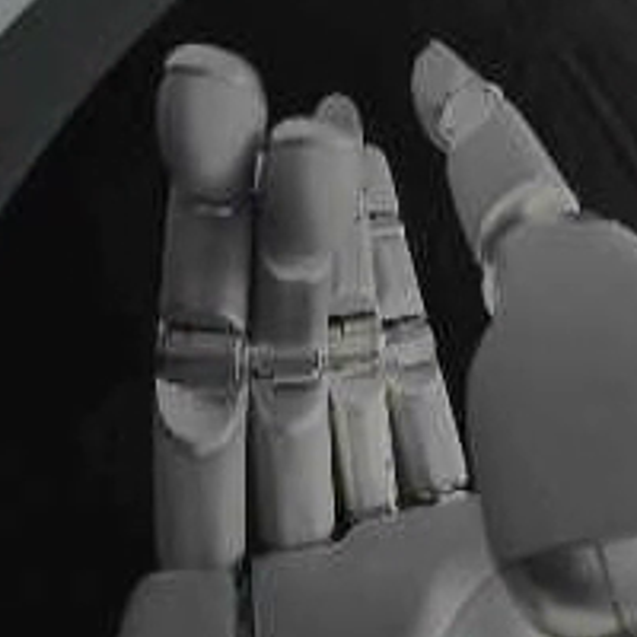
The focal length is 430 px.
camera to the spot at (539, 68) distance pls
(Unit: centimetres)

77

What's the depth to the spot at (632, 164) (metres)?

0.85

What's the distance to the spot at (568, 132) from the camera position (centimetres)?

79

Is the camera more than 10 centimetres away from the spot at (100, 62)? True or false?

True

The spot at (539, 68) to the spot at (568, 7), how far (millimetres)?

227

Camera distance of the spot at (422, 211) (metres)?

0.67

